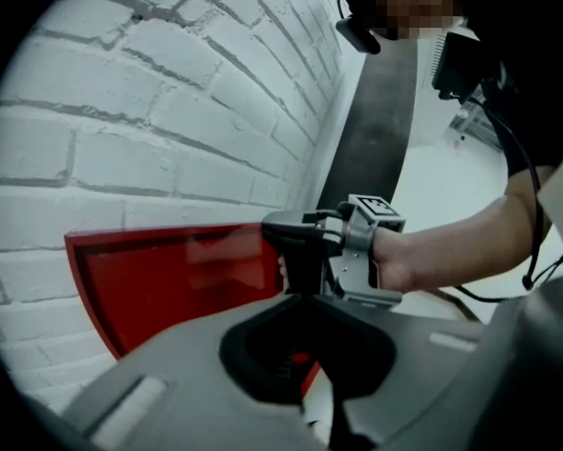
Prompt: Of the spot at x=378, y=125 and the spot at x=267, y=169, which lies nearer to the camera?
Response: the spot at x=267, y=169

Prompt: 30 cm: is the spot at x=264, y=164 farther than that from the camera?
Response: no

Prompt: I need the actual distance from the spot at x=343, y=254 to the spot at x=378, y=125, not the on-screen one. [cm] Round it.
Response: 43 cm

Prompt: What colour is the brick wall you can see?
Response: White

Prompt: Are the camera and the spot at x=390, y=237 more than 6.9 cm apart?
Response: yes

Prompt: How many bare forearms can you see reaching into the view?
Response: One

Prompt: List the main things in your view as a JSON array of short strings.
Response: ["brick wall", "red tray-like object", "person's arm", "hand-held device with a printed marker", "black cables", "gripper"]

